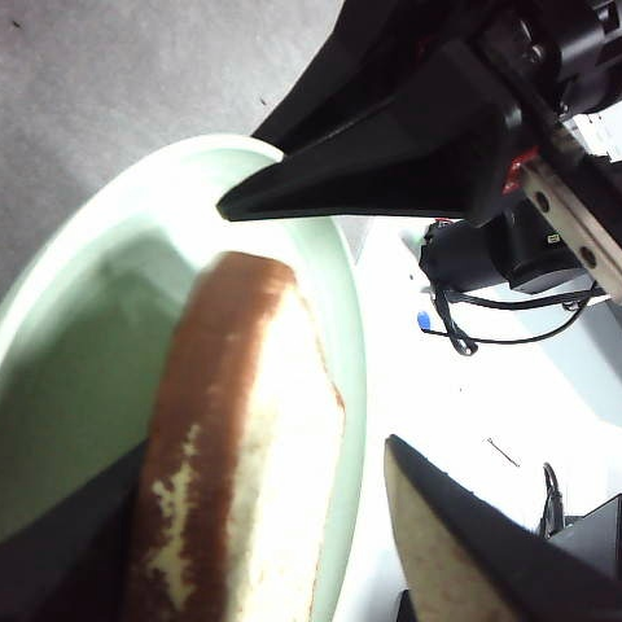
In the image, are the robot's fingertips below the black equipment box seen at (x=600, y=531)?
no
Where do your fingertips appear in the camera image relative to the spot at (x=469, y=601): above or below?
above
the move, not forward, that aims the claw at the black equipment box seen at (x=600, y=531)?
right 7.8 inches and down 7.1 inches
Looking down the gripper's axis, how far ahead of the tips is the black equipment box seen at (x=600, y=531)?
approximately 7.3 inches
